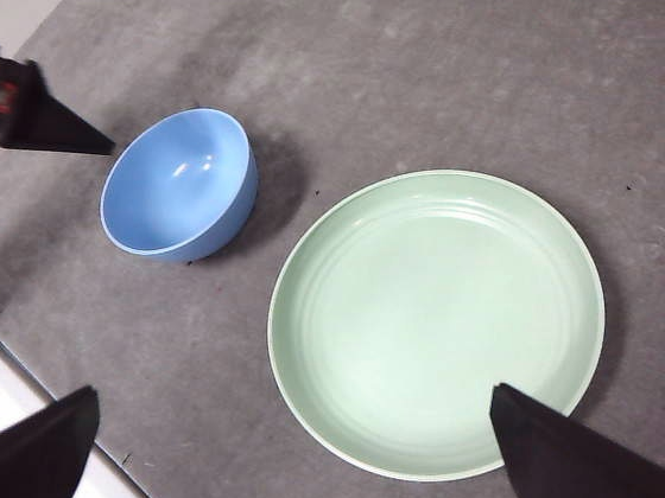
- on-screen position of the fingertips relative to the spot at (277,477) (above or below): above
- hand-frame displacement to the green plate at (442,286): 95 mm right; 61 mm down; 215 mm forward
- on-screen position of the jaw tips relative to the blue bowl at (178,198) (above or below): below
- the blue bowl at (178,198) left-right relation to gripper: left
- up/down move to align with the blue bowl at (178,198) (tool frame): 36 mm down
